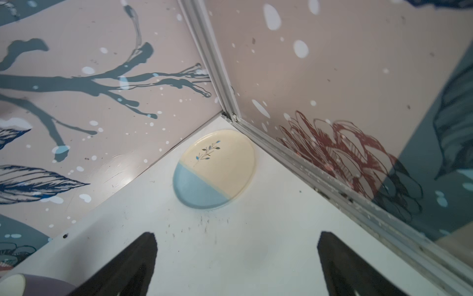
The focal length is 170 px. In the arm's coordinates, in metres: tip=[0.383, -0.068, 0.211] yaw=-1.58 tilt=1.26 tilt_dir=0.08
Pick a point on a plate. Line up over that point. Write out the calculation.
Plate: at (214, 167)
Spot straight below the gripper: (273, 291)
Gap right in the picture ≈ -0.104 m
Gap up in the picture ≈ 0.213 m
Picture right, in the arm's axes = (cos(yaw), sin(yaw)) = (cos(-1.58), sin(-1.58)) = (-0.009, -1.000)
Picture up, in the arm's axes = (-sin(yaw), cos(yaw)) = (1.000, -0.009)
Move = gap right × picture right + gap up × picture up = -0.104 × (-0.009, -1.000) + 0.213 × (1.000, -0.009) = (0.214, 0.102) m
Goal = tip + move = (0.383, -0.068) + (0.214, 0.102) = (0.597, 0.034) m
Distance to move = √(0.214² + 0.102²) = 0.237 m
Lined up before the move (within 0.02 m)? 0.237 ≥ 0.02, so no
